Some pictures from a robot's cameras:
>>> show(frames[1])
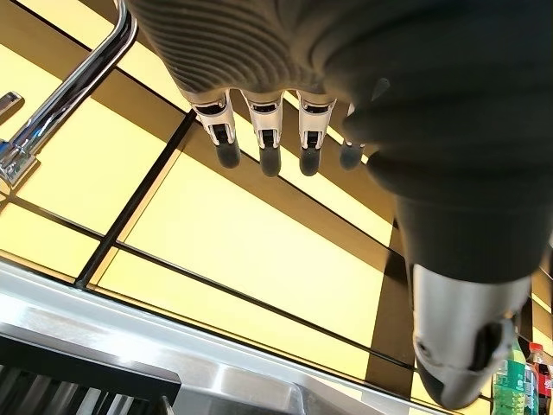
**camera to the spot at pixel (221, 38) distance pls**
6.5 centimeters.

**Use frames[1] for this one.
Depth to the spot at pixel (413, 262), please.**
7.0 centimeters.

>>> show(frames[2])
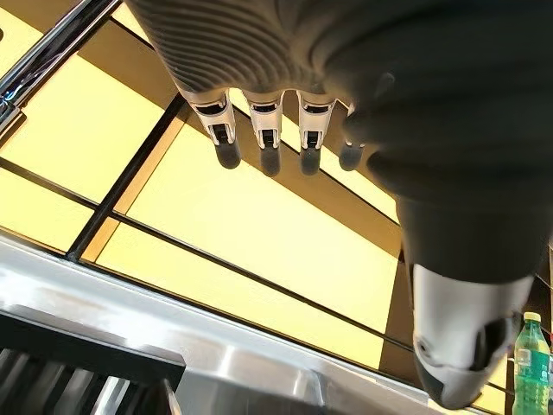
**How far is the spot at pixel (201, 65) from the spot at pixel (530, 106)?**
7.4 centimeters.

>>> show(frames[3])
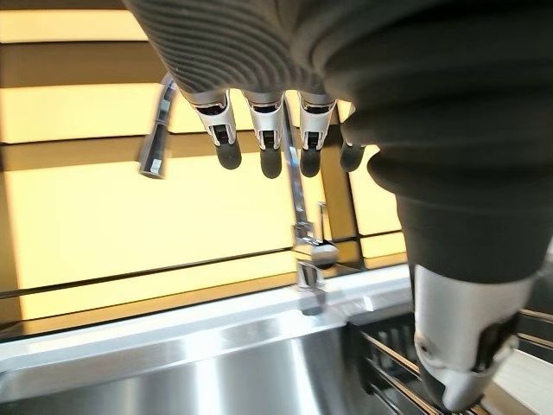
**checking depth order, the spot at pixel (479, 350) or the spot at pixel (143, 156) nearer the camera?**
The spot at pixel (479, 350).

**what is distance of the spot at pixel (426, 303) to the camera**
7.5 centimeters.

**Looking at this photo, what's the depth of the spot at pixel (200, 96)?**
9.9 centimeters.

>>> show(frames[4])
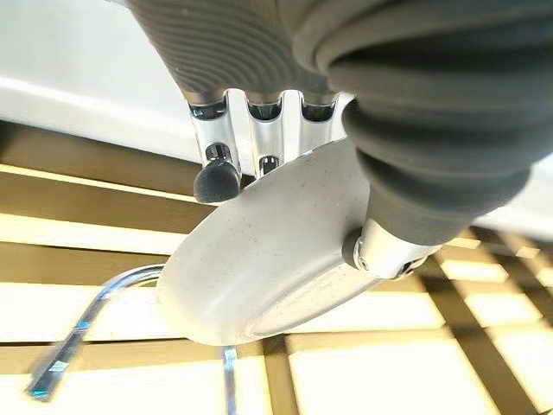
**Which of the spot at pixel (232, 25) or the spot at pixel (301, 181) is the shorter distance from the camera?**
The spot at pixel (232, 25).

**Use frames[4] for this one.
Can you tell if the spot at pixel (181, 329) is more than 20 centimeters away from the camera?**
No.

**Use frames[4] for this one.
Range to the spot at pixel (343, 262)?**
12.6 centimeters.

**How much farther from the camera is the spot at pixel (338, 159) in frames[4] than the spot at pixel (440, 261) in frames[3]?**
5.1 centimeters.

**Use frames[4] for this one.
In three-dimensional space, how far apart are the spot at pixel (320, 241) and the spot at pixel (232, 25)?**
8.3 centimeters.

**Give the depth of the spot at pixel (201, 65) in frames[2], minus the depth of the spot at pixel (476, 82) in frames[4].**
3.0 centimeters.

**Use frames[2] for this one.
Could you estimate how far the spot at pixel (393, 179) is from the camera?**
6.0 centimeters.

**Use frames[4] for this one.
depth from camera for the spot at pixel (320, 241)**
12.0 centimeters.

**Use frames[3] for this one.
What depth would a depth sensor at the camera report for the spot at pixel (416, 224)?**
6.7 centimeters.

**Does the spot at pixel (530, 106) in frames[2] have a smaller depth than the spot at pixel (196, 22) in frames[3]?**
Yes.

